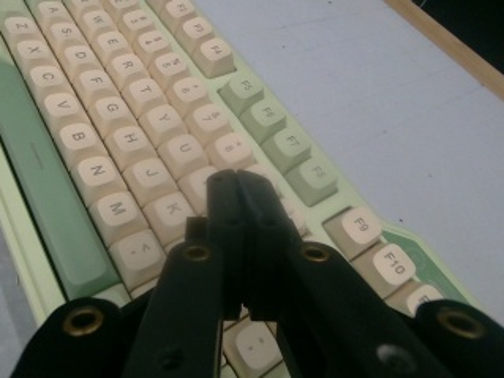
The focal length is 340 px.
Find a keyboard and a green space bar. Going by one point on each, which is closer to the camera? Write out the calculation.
Keyboard: at (114, 103), depth ≈ 15.6 cm
Green space bar: at (75, 247), depth ≈ 11.9 cm
Comparison: 11.9 < 15.6
Answer: green space bar
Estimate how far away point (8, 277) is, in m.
0.135
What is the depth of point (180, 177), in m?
0.146
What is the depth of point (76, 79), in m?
0.161
